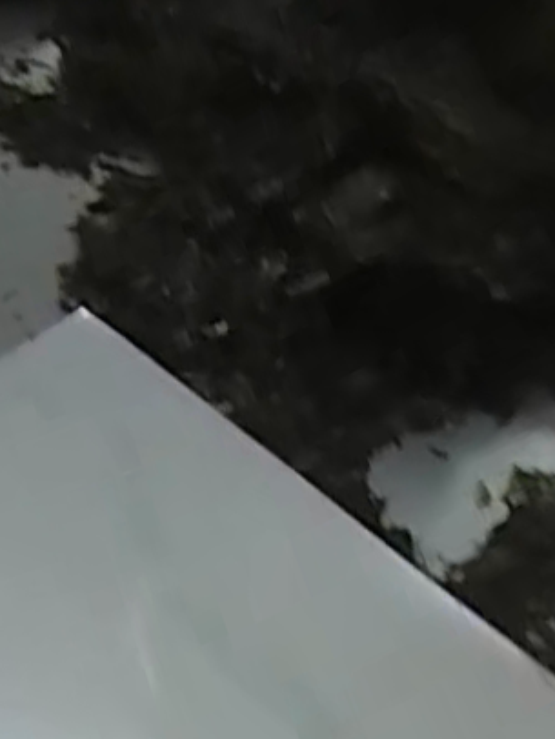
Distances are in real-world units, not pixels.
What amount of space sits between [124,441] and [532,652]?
0.188 meters

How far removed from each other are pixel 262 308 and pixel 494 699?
199mm

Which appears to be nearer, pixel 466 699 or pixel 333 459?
pixel 466 699

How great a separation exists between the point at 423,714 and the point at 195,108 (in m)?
0.348

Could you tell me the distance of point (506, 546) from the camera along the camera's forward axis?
48.4 centimetres

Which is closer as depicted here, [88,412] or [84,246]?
[88,412]

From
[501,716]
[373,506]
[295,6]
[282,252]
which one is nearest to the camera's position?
[501,716]

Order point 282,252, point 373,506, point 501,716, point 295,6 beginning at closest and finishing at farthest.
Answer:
point 501,716 < point 373,506 < point 282,252 < point 295,6

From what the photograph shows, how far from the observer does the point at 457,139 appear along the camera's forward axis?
0.533 m

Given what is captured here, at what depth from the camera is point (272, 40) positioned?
0.652 m

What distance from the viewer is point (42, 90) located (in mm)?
671

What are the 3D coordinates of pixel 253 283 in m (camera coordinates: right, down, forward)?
(-0.011, -0.041, 0.547)

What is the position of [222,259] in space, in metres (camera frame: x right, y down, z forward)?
(-0.027, -0.054, 0.559)

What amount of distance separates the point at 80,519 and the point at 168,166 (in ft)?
0.713

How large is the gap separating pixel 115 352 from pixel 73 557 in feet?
0.313

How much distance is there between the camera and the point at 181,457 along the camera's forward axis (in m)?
0.504

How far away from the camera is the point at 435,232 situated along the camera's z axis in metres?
0.512

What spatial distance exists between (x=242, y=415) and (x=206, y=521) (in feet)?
0.176

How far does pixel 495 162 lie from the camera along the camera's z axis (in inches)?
20.48

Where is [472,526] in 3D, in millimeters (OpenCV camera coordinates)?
(82, 66, 496)

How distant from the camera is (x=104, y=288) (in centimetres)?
55.2

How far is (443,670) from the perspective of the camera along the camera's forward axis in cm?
45.3

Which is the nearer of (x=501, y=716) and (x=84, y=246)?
(x=501, y=716)
